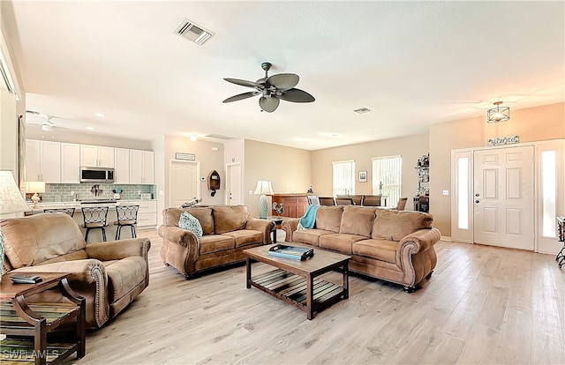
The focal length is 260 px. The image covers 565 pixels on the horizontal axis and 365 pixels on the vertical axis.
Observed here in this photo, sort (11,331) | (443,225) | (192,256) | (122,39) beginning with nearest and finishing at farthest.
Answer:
(11,331) → (122,39) → (192,256) → (443,225)

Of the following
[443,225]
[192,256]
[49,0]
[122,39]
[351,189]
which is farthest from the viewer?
[351,189]

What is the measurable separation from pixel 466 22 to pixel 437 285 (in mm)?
2940

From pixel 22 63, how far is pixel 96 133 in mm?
4552

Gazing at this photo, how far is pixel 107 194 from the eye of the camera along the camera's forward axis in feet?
24.5

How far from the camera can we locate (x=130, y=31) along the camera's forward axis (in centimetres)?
254

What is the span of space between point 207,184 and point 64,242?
5.75 metres

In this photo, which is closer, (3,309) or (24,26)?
(3,309)

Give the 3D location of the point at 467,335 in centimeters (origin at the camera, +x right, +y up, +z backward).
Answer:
(156, -129, -219)

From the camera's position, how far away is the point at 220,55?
2.98 metres

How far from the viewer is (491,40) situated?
2.72 meters

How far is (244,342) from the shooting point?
2098mm

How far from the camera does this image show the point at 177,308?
2.69 m

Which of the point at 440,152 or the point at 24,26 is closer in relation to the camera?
the point at 24,26

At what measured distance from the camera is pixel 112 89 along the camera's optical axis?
401cm

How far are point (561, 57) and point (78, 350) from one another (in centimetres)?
563

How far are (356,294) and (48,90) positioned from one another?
5.42m

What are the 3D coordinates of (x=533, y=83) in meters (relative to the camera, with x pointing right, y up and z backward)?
(3.70, 1.46, -3.82)

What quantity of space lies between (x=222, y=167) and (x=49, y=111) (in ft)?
14.9

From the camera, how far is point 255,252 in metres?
3.21

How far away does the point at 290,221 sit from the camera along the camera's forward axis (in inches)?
189

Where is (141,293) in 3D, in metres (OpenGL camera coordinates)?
(-1.65, -1.30, -3.04)

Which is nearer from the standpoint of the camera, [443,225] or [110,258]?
[110,258]
